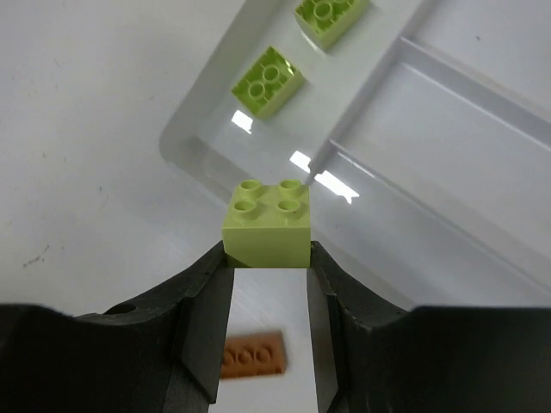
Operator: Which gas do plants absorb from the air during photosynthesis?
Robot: Plants absorb carbon dioxide during photosynthesis.
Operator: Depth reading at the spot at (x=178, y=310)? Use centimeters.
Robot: roughly 7.5 cm
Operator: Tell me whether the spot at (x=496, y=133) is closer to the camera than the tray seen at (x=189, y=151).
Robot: yep
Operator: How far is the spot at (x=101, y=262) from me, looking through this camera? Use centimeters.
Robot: roughly 31.9 cm
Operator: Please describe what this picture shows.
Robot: A black two-fingered gripper holds a toy building brick above a pale surface, with a compartmented white tray containing similar bricks and another brick lying outside it.
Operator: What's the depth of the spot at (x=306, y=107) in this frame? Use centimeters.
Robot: roughly 26.7 cm
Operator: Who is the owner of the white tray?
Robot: The photo does not indicate who owns the tray.
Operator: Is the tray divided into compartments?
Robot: Yes, it is.
